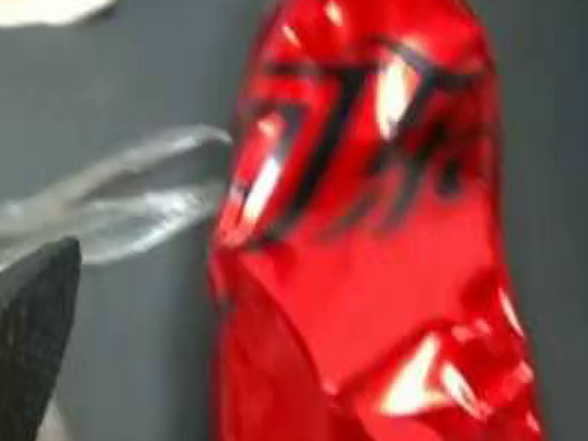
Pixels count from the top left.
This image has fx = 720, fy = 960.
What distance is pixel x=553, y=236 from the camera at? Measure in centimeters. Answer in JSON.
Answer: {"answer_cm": 19.2}
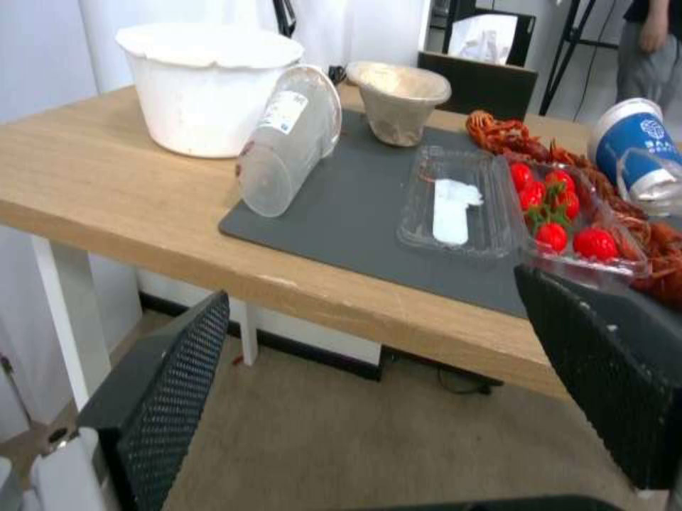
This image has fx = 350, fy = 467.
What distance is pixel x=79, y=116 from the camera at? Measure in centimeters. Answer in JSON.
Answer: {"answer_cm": 49.6}
